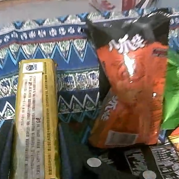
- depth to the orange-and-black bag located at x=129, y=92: 17.5 cm.
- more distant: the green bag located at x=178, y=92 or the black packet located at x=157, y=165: The green bag.
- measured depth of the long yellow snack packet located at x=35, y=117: 12.0 cm.
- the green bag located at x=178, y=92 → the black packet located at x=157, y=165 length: 9.3 cm.
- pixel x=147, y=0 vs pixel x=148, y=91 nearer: Pixel x=148, y=91.
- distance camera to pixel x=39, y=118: 11.9 cm.
